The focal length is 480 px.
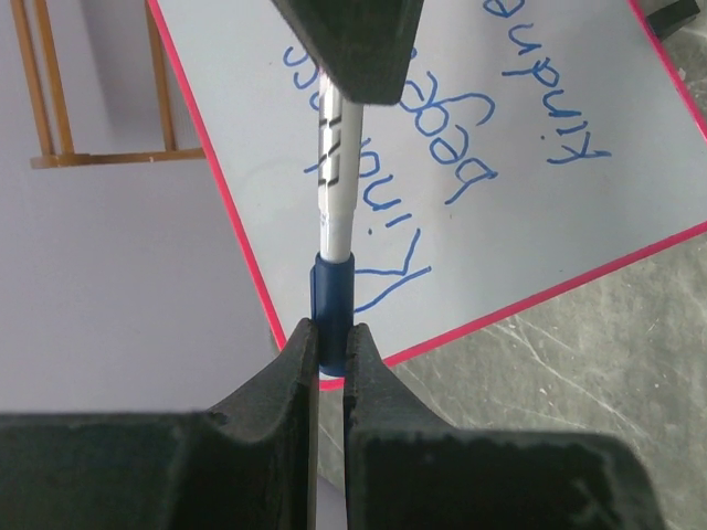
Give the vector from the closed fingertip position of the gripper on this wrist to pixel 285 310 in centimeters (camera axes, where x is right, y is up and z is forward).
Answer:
(-3.6, -0.8, 13.1)

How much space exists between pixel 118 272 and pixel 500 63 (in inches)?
22.18

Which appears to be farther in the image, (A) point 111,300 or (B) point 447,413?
(A) point 111,300

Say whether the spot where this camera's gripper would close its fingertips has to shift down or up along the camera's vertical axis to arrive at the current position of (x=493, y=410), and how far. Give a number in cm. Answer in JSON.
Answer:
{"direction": "down", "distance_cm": 13.6}

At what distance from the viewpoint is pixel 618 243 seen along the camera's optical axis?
283 mm

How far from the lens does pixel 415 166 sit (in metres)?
0.293

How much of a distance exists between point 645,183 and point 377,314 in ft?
0.596

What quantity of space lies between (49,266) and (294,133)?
465mm

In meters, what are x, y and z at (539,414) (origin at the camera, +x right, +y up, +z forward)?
(0.182, -0.146, 0.461)

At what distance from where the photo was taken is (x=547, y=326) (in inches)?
17.21

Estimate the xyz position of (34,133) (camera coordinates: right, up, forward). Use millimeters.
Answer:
(-374, 155, 560)

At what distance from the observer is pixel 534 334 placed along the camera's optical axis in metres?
0.449

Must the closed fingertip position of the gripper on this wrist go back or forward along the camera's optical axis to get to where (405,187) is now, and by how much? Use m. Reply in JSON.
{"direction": "forward", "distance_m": 0.142}

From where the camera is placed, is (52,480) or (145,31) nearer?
(52,480)

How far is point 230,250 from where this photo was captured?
75.9cm

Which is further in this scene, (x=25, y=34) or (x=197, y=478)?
(x=25, y=34)

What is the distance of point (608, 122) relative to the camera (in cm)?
29.1

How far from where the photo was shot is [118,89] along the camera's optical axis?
611 mm

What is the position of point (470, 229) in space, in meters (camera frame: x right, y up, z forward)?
(0.070, 0.022, 0.287)

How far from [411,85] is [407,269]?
0.386ft

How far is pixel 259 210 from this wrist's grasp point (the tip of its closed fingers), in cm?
16.0

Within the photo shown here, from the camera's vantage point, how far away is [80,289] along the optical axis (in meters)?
0.628

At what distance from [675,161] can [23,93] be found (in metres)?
0.644

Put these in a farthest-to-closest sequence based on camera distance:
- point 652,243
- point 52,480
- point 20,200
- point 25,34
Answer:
1. point 20,200
2. point 25,34
3. point 652,243
4. point 52,480

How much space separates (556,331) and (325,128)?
0.385 m

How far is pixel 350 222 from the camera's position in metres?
0.123

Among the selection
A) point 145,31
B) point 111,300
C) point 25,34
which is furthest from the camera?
point 111,300
